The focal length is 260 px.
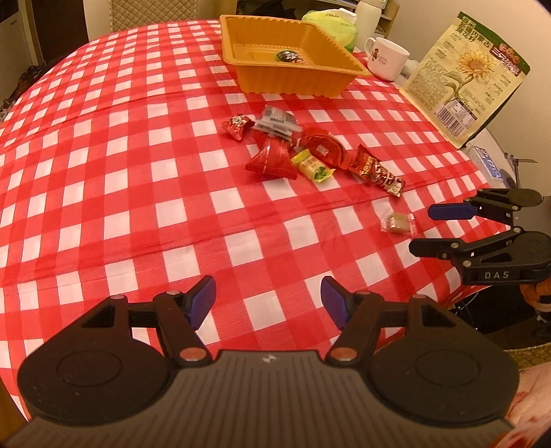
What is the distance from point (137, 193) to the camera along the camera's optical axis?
23.4cm

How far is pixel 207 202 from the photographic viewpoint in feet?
0.793

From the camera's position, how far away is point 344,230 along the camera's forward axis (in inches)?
9.76

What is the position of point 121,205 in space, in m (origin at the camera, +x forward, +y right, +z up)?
(0.225, -0.146, 0.013)

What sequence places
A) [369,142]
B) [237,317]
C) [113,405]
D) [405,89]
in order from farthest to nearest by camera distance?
[405,89], [369,142], [237,317], [113,405]

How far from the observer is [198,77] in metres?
0.362

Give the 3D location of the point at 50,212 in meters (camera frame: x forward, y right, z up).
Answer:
(0.204, -0.239, 0.006)

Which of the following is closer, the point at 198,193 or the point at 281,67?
the point at 198,193

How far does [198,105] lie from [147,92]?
0.313ft

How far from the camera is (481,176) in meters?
0.347

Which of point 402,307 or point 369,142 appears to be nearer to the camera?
point 402,307

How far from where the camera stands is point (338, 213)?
0.255 metres

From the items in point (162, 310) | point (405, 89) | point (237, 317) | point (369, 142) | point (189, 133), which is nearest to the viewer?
point (162, 310)

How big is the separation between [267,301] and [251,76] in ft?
0.937

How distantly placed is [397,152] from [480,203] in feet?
0.531

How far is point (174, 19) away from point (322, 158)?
1.175m

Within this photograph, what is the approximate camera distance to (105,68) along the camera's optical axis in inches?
14.27

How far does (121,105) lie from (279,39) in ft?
1.207

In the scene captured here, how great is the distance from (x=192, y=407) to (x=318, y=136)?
0.283m

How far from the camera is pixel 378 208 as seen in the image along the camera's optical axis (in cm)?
27.1

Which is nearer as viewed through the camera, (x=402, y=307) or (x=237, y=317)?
(x=402, y=307)

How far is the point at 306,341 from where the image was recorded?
189 millimetres

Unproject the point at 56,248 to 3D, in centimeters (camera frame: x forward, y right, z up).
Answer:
(18.7, -20.7, -3.0)
